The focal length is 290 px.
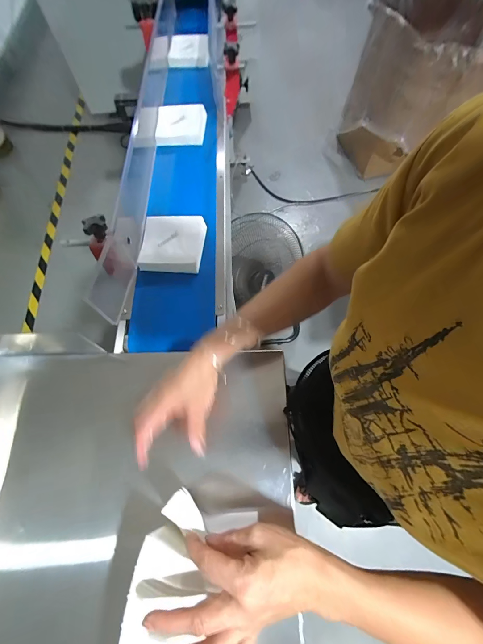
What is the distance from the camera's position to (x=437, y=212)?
0.197m

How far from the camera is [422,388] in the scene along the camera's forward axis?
202 millimetres

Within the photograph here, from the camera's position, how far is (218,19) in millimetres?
863

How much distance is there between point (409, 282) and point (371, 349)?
6.0 centimetres

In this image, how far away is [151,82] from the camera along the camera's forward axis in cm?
86.1

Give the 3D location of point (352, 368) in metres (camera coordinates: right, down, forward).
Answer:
(0.101, 0.042, 0.265)

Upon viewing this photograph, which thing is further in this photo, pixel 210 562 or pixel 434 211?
pixel 210 562

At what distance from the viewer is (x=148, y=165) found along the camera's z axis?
0.681 m

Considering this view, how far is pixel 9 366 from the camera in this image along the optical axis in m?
0.501

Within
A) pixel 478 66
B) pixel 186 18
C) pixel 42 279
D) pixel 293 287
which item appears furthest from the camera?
pixel 42 279

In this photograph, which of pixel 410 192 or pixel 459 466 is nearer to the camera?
pixel 459 466

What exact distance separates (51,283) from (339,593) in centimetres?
188.8

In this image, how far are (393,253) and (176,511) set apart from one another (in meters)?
0.327

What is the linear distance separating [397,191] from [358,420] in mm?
198

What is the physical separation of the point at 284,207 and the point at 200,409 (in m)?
1.580

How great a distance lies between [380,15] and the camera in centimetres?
136.2

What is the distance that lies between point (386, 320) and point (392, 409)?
0.071 metres

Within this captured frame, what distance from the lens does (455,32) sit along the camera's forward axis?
145.4 centimetres

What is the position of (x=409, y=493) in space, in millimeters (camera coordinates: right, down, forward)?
(127, 130, 221)

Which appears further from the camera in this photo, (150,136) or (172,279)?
(150,136)

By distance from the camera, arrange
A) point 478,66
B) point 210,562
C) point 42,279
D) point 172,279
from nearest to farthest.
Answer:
point 210,562 → point 172,279 → point 478,66 → point 42,279

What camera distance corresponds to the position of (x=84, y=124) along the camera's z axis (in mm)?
2054

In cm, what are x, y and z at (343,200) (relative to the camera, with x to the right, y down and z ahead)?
(61.0, -72.4, 173.6)
